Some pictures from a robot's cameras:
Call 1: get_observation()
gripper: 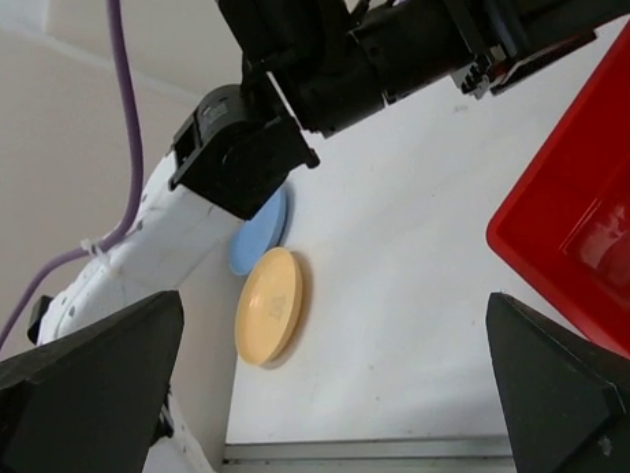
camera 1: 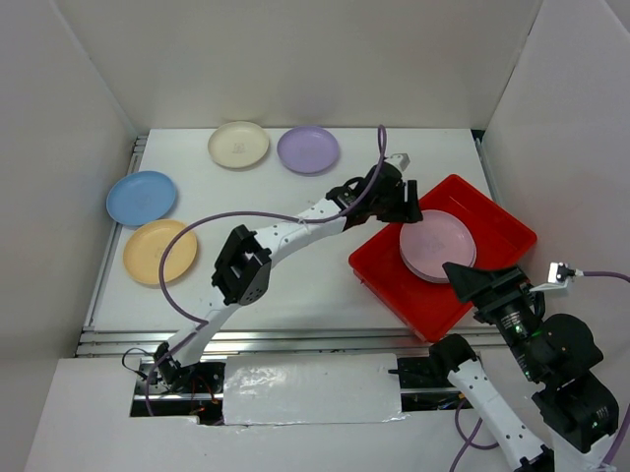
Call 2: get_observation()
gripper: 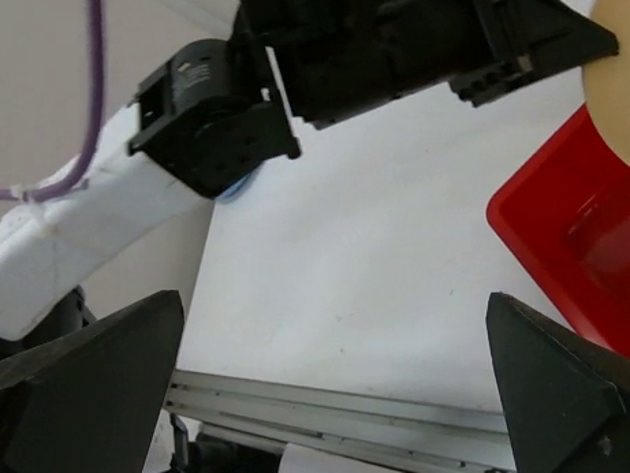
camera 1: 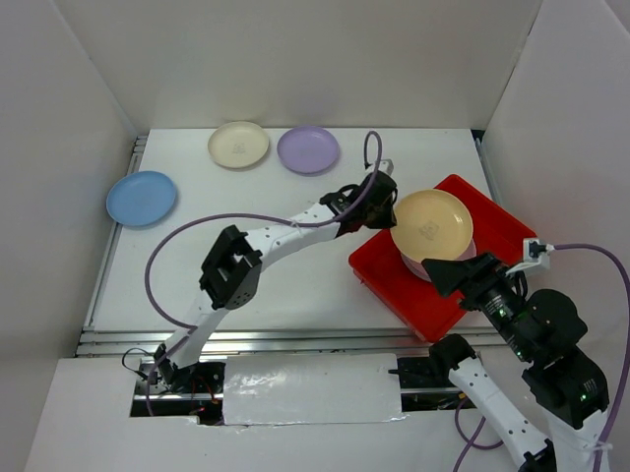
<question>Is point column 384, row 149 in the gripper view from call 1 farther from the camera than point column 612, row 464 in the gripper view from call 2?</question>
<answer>Yes</answer>
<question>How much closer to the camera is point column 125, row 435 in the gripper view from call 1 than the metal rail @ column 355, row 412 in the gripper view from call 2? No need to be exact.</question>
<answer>18 in</answer>
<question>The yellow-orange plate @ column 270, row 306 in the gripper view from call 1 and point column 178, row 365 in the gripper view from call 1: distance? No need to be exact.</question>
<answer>Approx. 8 in</answer>
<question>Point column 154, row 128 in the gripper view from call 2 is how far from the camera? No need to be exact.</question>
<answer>Approx. 11 in</answer>
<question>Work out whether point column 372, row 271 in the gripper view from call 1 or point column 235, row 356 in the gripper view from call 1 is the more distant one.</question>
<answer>Point column 235, row 356 in the gripper view from call 1</answer>
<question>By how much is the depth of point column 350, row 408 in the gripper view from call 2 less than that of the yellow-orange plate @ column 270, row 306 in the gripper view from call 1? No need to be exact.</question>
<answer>13 in</answer>
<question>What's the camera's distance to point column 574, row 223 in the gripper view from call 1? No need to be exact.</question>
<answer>Approx. 18 in</answer>
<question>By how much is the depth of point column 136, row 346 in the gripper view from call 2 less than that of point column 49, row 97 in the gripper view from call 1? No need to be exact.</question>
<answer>36 in</answer>
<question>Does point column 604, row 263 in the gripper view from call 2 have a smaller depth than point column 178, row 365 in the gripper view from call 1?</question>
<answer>Yes</answer>
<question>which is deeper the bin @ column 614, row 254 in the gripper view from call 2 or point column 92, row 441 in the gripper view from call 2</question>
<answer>The bin @ column 614, row 254 in the gripper view from call 2</answer>
